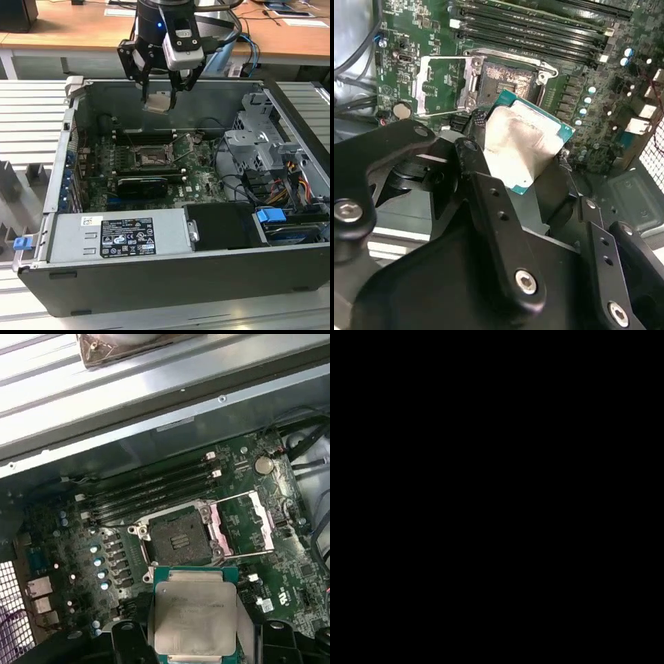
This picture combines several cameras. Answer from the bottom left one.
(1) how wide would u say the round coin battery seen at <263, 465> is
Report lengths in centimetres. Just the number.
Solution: 2.0
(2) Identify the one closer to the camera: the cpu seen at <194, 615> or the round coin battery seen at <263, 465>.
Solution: cpu
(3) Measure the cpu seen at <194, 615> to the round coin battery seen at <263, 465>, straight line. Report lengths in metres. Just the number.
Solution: 0.212
